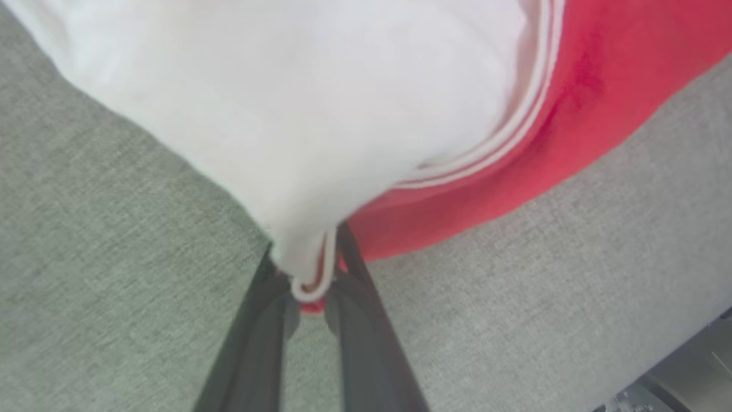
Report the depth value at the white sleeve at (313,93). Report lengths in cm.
10.5
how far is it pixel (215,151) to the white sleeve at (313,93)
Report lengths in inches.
1.3
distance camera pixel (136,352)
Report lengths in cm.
10.9
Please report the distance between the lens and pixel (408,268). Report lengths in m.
0.123
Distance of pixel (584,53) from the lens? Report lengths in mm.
116
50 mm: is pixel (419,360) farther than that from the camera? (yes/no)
Yes
